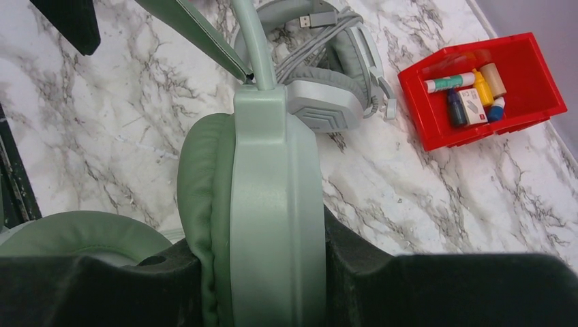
Moving at the same steady speed straight from the camera, which could the gripper reach last, the grey headset at pixel (334, 93) or the mint-green headset at pixel (249, 199)? Return JSON. Answer: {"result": "the grey headset"}
If this scene were split into depth-ordered layers for compositing, would the layer for the mint-green headset at pixel (249, 199) sit below the layer for the grey headset at pixel (334, 93)? Return JSON. Answer: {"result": "no"}
If only the left half of the picture were blacked out, would the red bin at pixel (532, 98) be mostly blacked out too? Return JSON. Answer: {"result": "no"}
